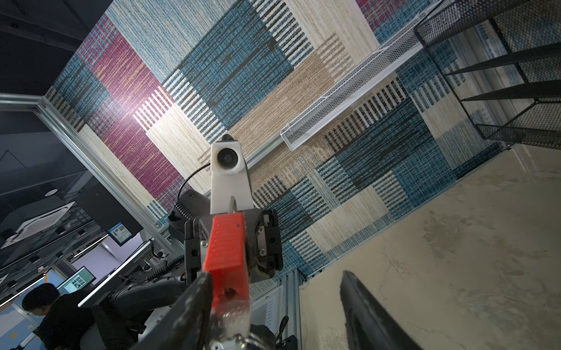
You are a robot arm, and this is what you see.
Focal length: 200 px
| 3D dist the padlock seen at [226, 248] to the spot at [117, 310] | 14 in |
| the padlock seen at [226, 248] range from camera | 5 in |
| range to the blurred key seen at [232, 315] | 4 in |
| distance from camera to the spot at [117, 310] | 13 in |
